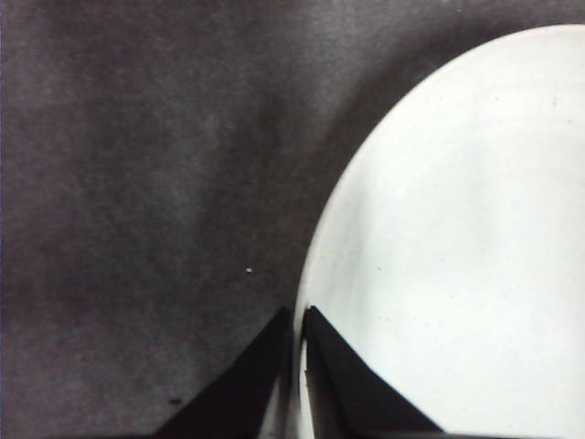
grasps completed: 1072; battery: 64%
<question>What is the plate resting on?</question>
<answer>The plate is on a dark, mottled surface.</answer>
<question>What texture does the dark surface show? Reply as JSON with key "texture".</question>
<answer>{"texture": "mottled"}</answer>
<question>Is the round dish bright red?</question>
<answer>No, it's white.</answer>
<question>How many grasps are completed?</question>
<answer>1072 grasps have been completed.</answer>
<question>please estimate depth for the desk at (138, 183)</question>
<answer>about 13.4 centimeters</answer>
